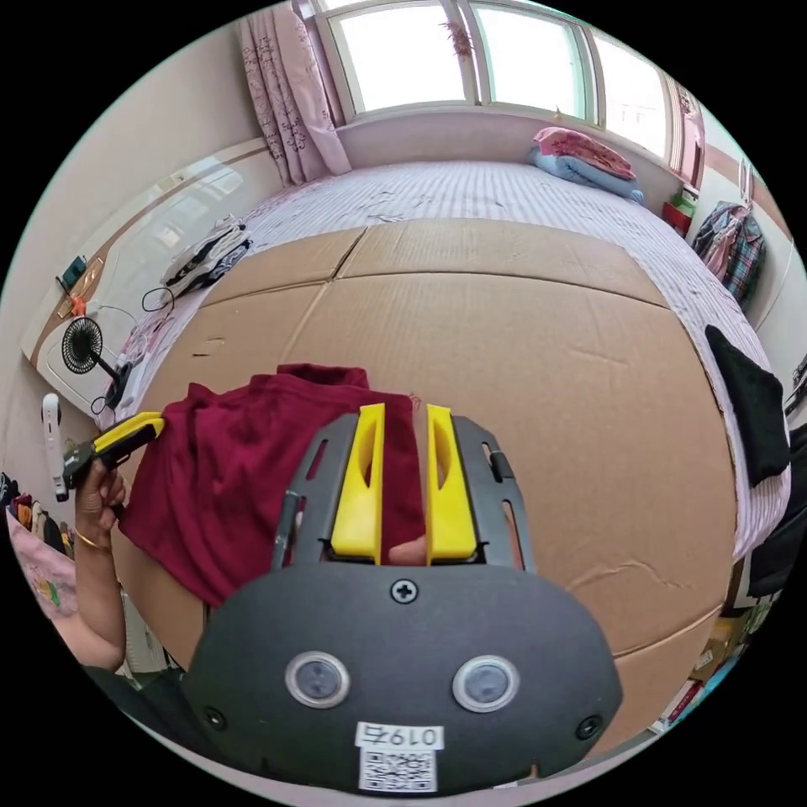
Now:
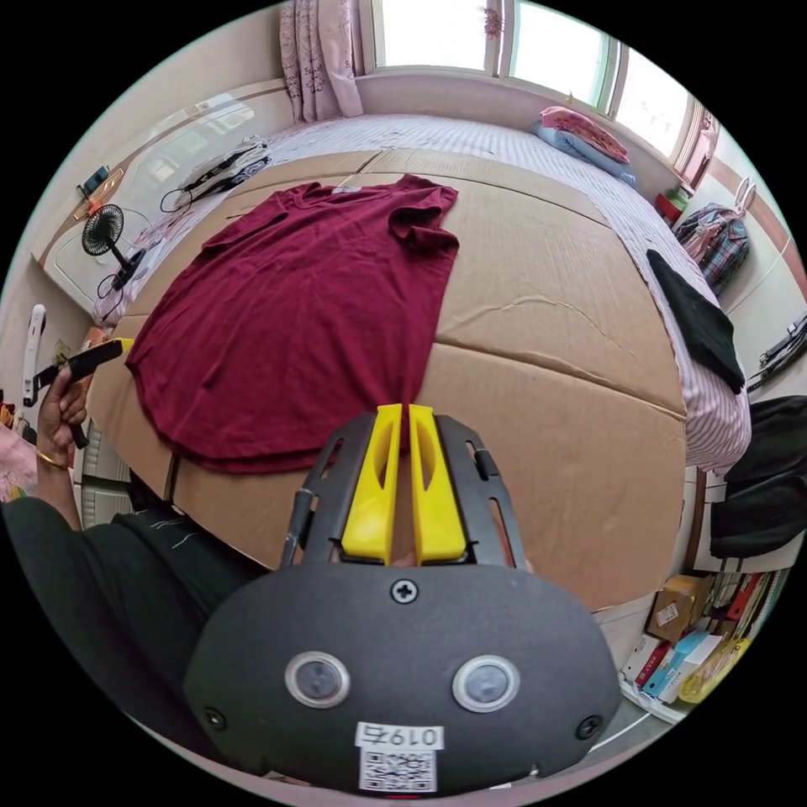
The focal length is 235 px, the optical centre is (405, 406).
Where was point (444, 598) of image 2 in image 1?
on the gripper
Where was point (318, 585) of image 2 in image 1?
on the gripper
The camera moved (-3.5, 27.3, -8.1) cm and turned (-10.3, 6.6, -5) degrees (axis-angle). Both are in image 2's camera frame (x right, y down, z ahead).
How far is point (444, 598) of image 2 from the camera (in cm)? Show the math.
Same point in image 1: it moves with the camera, so can't triangulate
Depth ≈ 4.2 cm
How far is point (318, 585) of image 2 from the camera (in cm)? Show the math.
Same point in image 1: it moves with the camera, so can't triangulate
Depth ≈ 4.3 cm
